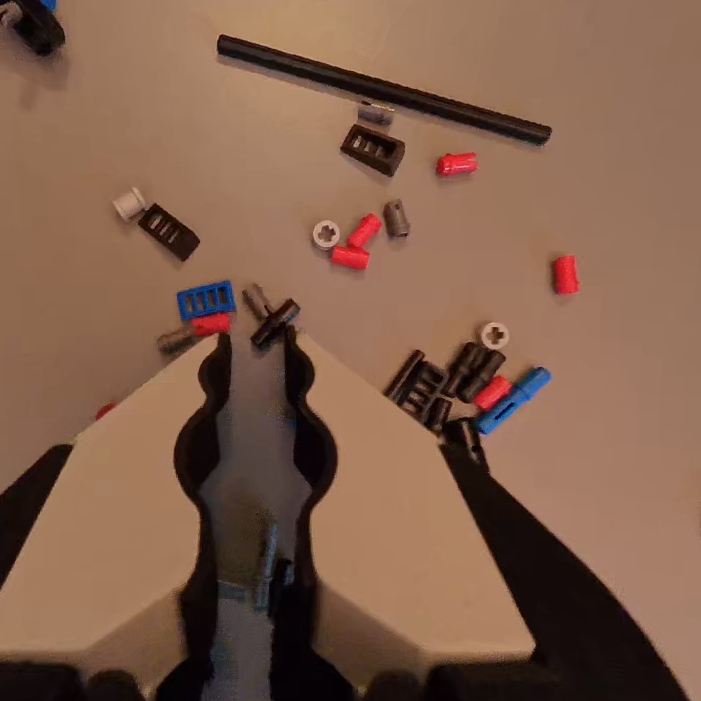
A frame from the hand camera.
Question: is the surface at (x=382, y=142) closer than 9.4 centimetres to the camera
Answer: No.

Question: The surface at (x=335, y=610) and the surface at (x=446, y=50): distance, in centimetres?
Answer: About 16.0 centimetres.

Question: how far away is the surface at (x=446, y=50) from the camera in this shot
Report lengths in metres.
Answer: About 0.172 metres.

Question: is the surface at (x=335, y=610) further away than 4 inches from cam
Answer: No.

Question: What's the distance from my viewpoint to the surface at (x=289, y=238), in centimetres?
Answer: About 16.1 centimetres.

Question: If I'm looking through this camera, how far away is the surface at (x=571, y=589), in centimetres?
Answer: About 7.4 centimetres.

